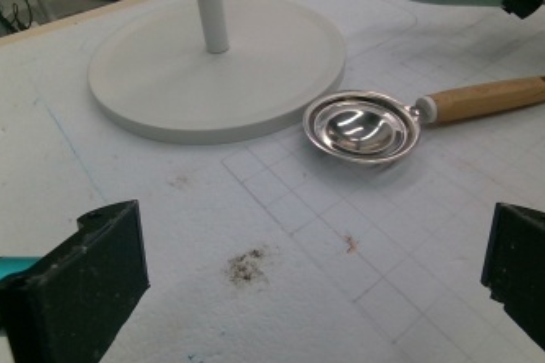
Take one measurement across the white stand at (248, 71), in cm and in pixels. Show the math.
True size: about 19.9 cm
Endpoints: (89, 71), (341, 71)
Size in pixels = 341 - 89 = 252 px
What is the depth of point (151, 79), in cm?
27.1
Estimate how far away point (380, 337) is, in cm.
15.6
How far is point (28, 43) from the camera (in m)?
0.335
